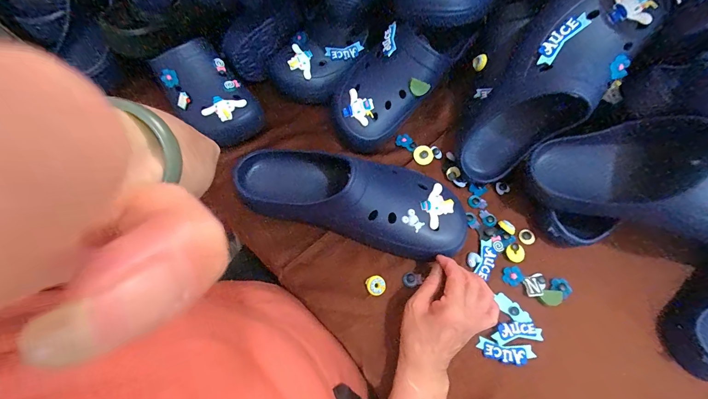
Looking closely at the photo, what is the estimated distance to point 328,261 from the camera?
42.2cm

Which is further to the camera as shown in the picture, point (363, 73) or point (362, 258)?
point (363, 73)

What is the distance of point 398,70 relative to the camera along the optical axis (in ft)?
1.468

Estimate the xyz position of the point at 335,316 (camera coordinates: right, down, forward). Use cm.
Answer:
(-2.3, 14.4, 39.3)

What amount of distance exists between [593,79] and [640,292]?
0.938 ft

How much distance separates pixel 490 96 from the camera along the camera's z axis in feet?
1.491

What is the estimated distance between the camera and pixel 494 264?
1.384ft

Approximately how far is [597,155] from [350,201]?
314 millimetres

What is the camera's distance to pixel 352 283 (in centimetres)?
40.7

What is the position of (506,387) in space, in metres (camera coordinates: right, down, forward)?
(0.174, 0.213, 0.363)

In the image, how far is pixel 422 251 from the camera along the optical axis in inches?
15.36

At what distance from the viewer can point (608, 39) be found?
0.357 meters

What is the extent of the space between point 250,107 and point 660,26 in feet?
1.645

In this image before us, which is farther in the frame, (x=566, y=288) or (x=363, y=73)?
(x=363, y=73)

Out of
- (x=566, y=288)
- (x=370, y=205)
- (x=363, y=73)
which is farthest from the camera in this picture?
(x=363, y=73)

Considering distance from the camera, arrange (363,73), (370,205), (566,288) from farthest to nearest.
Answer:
(363,73), (566,288), (370,205)

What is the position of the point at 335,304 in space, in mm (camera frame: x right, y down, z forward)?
(-23, 130, 396)

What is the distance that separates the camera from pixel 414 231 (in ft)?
1.246

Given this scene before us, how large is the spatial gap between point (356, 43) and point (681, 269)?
57.8 cm

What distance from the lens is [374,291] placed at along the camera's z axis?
1.316 ft

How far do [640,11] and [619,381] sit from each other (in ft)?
1.374

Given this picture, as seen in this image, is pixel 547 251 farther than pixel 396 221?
Yes

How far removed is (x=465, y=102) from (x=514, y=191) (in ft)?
0.519
